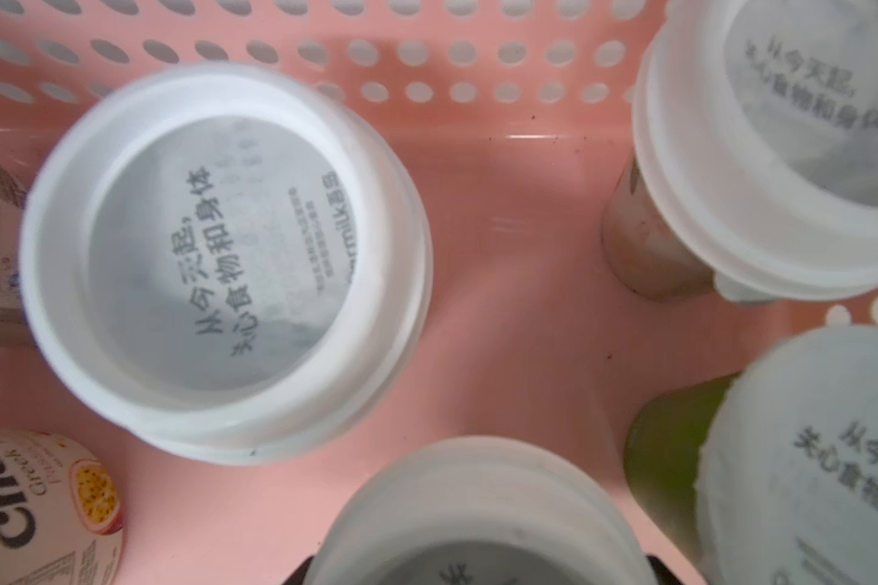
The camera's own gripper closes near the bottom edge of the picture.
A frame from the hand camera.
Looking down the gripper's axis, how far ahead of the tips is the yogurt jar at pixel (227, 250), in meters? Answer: 0.017 m.
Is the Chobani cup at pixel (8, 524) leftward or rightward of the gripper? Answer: Left.
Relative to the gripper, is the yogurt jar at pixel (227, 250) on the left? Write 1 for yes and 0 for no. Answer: 1
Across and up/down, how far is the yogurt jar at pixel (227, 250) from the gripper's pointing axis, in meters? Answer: Left by 0.050 m, then up by 0.067 m.
